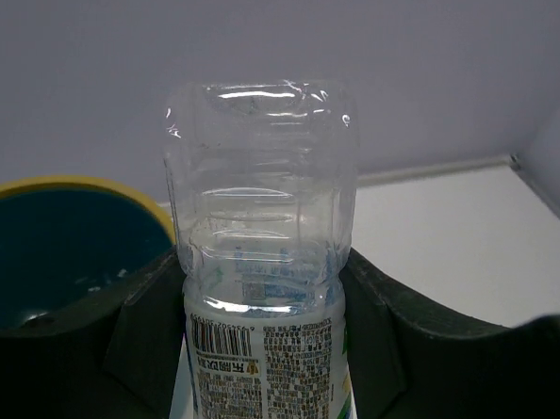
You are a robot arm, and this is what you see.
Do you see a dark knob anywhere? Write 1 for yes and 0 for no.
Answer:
0
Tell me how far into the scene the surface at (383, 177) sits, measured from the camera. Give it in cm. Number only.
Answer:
80.7
